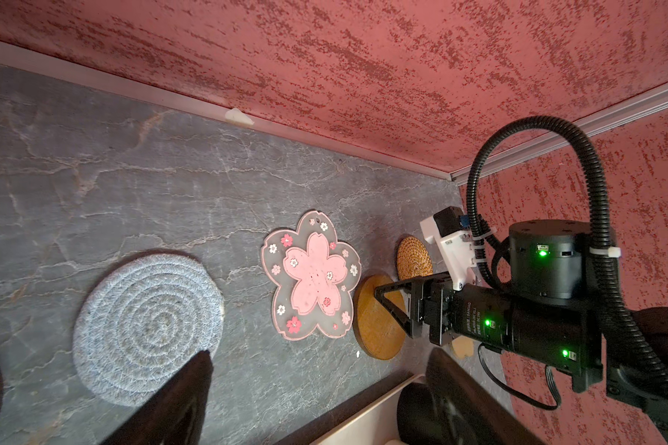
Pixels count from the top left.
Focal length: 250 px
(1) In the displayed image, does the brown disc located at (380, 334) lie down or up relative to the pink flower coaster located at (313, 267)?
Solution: down
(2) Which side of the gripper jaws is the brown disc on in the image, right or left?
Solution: right
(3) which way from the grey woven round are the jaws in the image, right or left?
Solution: right
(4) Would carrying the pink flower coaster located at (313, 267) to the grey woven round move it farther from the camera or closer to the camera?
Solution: closer
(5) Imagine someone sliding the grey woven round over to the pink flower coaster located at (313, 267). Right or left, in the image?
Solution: right
